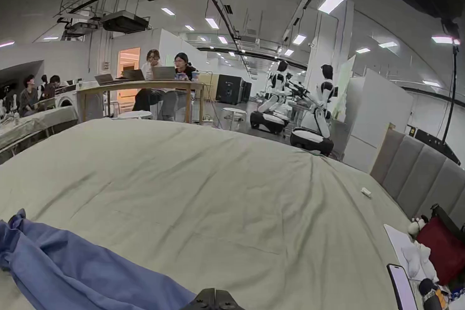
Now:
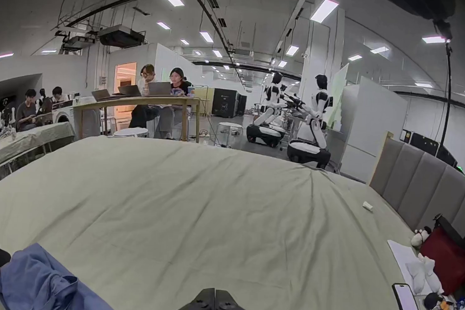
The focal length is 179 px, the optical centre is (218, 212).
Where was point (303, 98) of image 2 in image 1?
[308, 87]
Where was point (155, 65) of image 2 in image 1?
[159, 50]
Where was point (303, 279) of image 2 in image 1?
[299, 248]
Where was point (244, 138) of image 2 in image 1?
[248, 125]
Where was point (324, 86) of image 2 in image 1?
[330, 76]
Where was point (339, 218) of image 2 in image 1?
[336, 199]
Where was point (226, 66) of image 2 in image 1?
[231, 53]
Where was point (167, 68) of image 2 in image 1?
[171, 53]
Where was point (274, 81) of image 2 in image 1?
[280, 69]
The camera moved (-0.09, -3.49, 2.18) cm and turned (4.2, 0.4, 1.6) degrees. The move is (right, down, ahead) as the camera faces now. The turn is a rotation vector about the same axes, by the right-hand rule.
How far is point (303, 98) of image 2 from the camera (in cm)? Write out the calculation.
Same point in image 1: (308, 87)
Lens distortion: too large to triangulate
Depth ≈ 434.0 cm
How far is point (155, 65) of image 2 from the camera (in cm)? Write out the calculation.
Same point in image 1: (159, 50)
Lens distortion: too large to triangulate
Depth ≈ 485.1 cm
